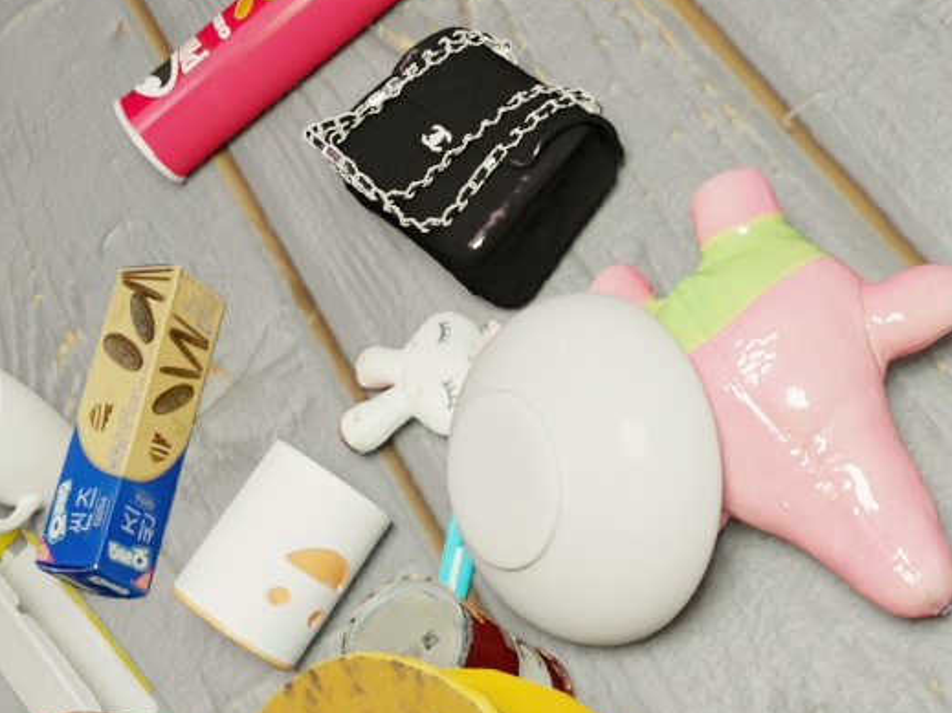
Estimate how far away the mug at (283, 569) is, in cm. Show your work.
Endpoints: (337, 475), (224, 636)
True span: about 11.1 cm
Apparent span = sqrt((337 - 224)^2 + (636 - 475)^2) = 197 px
Focal length: about 1680 px
Depth = focal length * true span / apparent span = 1680 * 11.1 / 197 = 94.7 cm
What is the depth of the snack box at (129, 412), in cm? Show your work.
Endpoints: (177, 267), (87, 592)
True span: about 21.3 cm
Apparent span = sqrt((177 - 87)^2 + (592 - 267)^2) = 337 px
Depth = focal length * true span / apparent span = 1680 * 21.3 / 337 = 106.2 cm
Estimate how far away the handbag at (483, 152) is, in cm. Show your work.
Endpoints: (314, 123), (532, 299)
True span: about 15.9 cm
Apparent span = sqrt((532 - 314)^2 + (299 - 123)^2) = 280 px
Depth = focal length * true span / apparent span = 1680 * 15.9 / 280 = 95.4 cm
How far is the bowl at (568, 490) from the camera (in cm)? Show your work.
Endpoints: (586, 291), (586, 647)
True span: about 17.5 cm
Apparent span = 647 - 291 = 356 px
Depth = focal length * true span / apparent span = 1680 * 17.5 / 356 = 82.6 cm
